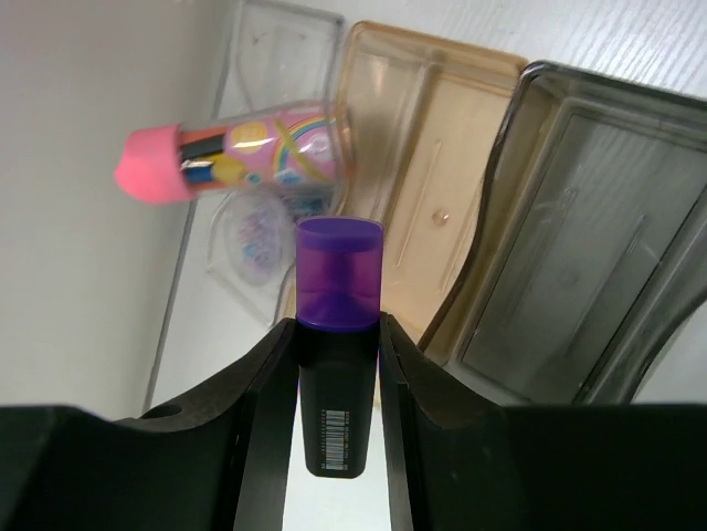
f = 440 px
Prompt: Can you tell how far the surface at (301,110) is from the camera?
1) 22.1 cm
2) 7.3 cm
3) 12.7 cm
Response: 1

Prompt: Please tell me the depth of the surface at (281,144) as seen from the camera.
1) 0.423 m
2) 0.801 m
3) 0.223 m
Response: 3

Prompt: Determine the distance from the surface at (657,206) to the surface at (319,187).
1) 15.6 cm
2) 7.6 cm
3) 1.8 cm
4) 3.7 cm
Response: 1

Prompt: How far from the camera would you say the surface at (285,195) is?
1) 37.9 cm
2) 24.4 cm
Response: 2

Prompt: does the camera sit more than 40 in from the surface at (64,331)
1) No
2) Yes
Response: 1

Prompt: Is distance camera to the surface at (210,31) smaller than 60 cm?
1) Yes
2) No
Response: 1

